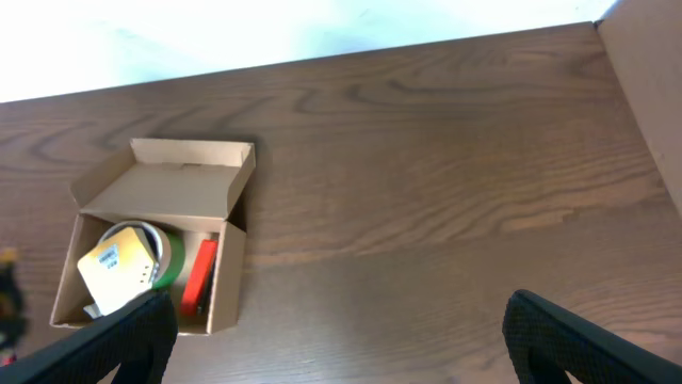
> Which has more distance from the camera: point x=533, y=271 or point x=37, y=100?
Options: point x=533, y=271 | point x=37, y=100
point x=37, y=100
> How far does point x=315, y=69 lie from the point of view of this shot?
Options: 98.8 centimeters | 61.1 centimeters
61.1 centimeters
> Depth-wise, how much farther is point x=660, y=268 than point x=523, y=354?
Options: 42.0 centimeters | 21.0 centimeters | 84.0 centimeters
42.0 centimeters
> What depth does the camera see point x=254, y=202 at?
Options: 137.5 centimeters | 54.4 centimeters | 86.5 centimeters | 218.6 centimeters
54.4 centimeters
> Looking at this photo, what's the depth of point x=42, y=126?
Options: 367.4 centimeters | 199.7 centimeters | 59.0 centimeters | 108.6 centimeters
59.0 centimeters
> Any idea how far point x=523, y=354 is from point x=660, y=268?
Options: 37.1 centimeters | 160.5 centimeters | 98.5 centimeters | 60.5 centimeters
60.5 centimeters
